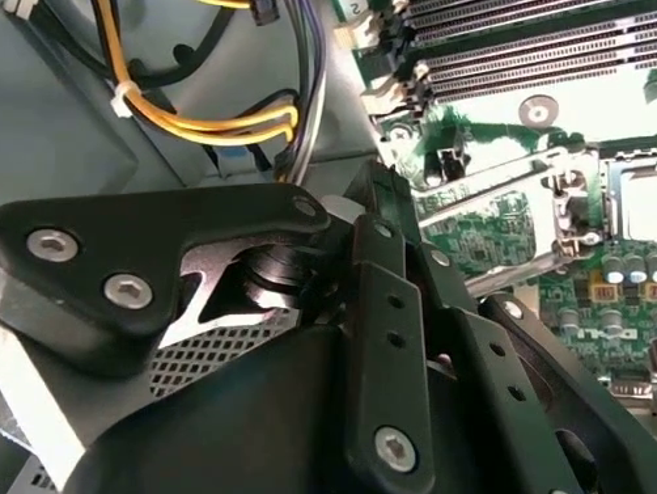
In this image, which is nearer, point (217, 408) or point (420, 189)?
point (217, 408)

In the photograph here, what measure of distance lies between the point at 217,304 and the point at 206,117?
0.118 metres

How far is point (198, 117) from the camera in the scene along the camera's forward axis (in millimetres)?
206

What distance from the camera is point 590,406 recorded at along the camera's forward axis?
0.097 metres

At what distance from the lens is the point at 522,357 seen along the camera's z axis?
113mm

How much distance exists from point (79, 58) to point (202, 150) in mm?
56

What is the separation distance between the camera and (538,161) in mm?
162

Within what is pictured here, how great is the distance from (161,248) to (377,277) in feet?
0.129

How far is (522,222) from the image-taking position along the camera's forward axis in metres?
0.188

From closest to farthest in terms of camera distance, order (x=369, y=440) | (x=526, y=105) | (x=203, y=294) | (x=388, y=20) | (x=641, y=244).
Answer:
(x=369, y=440) < (x=203, y=294) < (x=388, y=20) < (x=526, y=105) < (x=641, y=244)

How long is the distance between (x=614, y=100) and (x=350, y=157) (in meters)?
0.092

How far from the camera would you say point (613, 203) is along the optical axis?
16.4 centimetres

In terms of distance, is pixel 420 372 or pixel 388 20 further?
pixel 388 20

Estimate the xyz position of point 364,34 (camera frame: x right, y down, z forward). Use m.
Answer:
(0.009, -0.053, 0.128)

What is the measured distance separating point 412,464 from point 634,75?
12.6 centimetres

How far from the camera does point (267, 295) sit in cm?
11.3

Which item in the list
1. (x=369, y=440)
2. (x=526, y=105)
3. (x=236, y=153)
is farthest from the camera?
(x=236, y=153)

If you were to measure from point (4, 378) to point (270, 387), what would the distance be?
0.121ft

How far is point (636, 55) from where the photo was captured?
0.410 feet

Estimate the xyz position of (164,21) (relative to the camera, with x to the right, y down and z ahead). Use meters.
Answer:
(-0.056, -0.077, 0.176)

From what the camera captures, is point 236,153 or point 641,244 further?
point 236,153

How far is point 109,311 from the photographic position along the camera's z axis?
0.229 ft

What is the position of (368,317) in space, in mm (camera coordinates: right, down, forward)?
(7, 12, 86)
